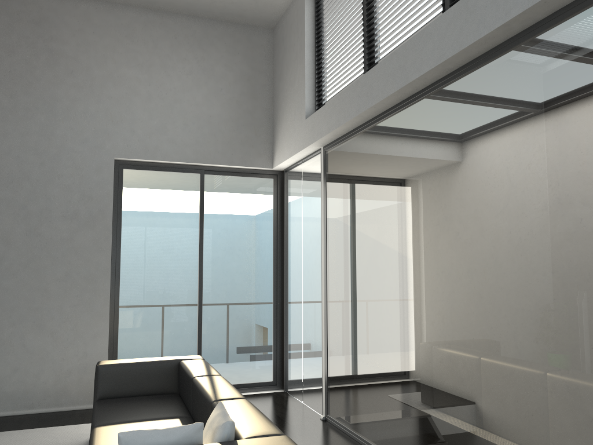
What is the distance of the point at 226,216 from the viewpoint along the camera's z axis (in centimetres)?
624

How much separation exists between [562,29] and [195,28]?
469cm

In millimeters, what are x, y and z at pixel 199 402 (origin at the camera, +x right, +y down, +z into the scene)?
(-645, 1195, 3414)

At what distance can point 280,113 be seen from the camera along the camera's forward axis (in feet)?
20.1

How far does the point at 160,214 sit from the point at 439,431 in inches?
154

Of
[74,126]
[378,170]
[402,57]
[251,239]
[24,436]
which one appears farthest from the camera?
[251,239]

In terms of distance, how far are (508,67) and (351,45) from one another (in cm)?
204

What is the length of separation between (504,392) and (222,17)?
17.2ft

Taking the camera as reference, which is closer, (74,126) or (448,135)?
(448,135)

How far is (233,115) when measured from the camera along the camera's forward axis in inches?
246

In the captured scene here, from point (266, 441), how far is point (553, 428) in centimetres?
137

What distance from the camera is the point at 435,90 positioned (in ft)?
11.3

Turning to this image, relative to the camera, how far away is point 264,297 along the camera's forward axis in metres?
6.32

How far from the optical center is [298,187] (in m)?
5.94

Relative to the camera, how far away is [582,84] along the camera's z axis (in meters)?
2.36

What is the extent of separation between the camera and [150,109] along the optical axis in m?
5.92

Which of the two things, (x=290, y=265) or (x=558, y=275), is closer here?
(x=558, y=275)

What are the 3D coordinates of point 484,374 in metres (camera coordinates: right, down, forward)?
(1.07, 0.86, 2.91)

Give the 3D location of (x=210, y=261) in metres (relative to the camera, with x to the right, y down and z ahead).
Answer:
(-1.03, 0.46, 6.13)

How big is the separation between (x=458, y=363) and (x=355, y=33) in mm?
2983

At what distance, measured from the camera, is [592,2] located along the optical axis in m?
2.32

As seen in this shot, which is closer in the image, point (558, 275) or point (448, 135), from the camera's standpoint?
point (558, 275)

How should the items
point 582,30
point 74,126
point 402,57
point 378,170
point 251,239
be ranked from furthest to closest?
1. point 251,239
2. point 74,126
3. point 378,170
4. point 402,57
5. point 582,30
